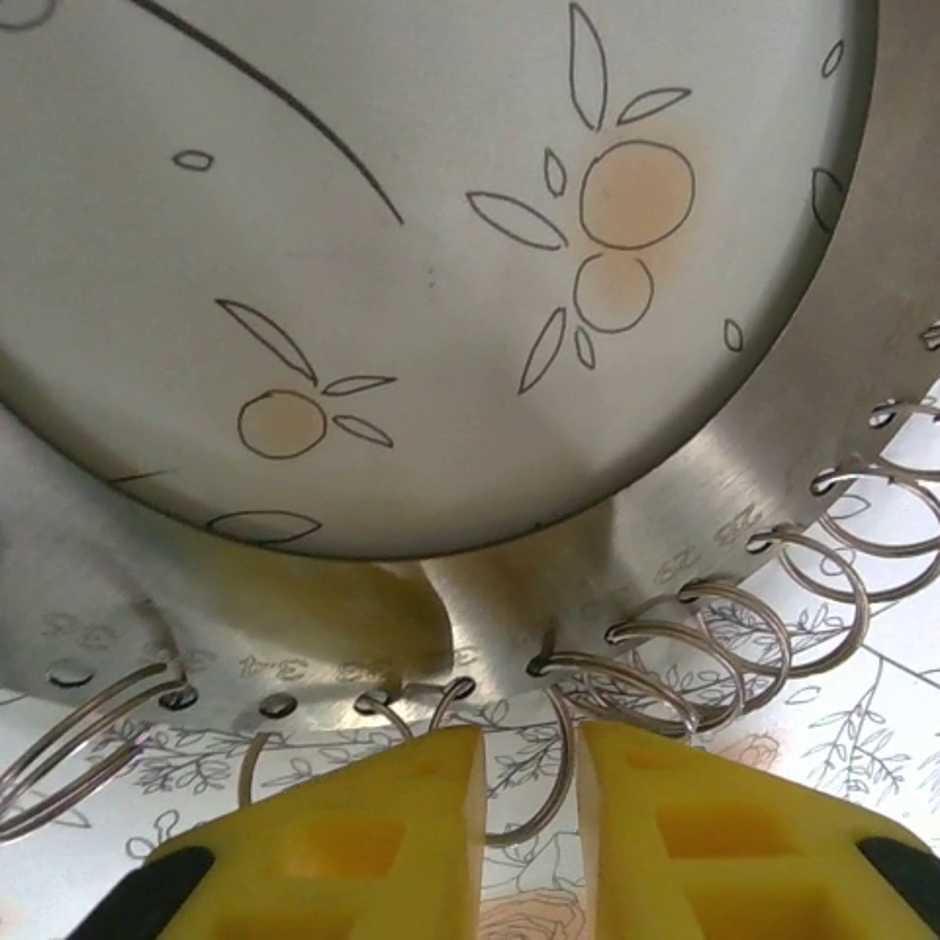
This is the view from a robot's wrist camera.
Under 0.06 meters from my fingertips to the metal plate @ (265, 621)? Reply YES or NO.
YES
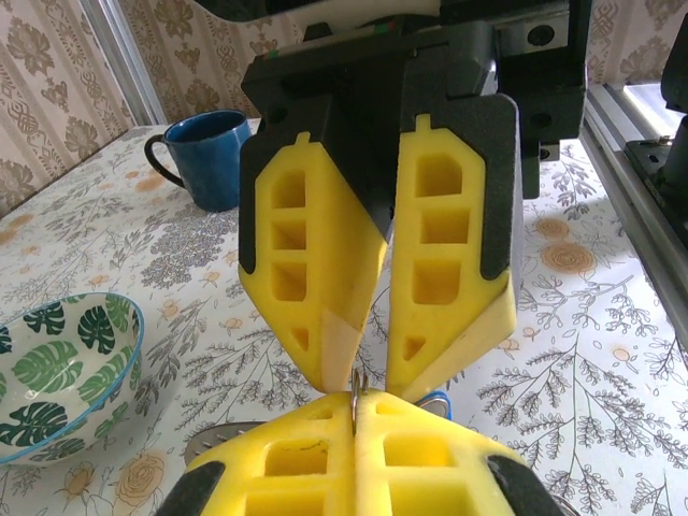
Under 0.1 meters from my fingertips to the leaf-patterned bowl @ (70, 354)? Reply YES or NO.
NO
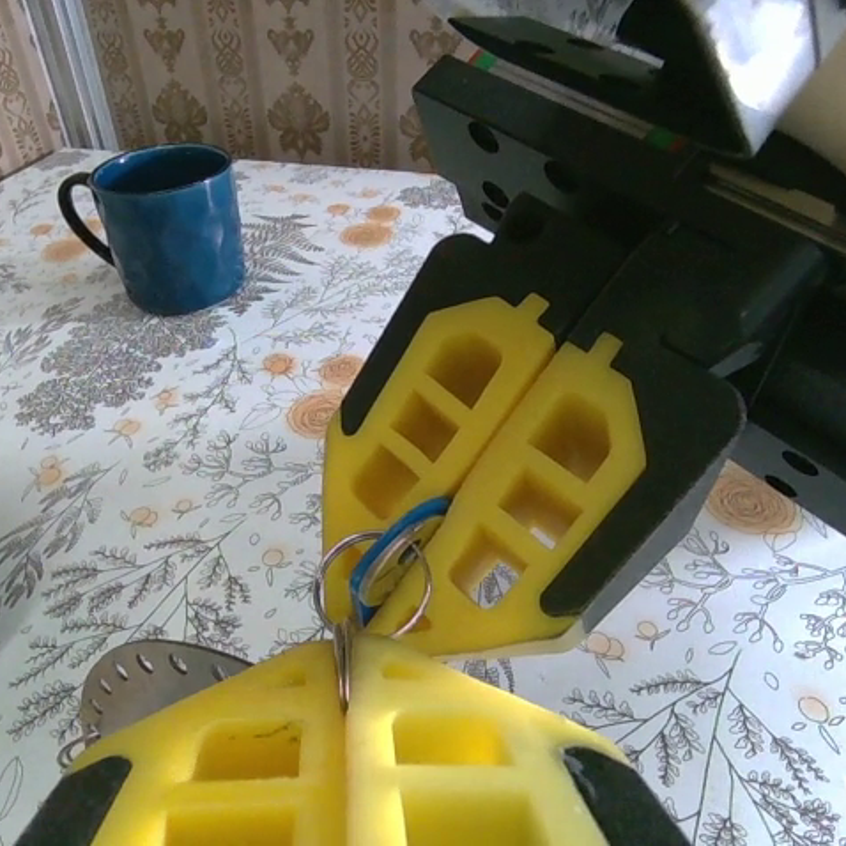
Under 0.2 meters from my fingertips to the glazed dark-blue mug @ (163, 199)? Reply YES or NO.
NO
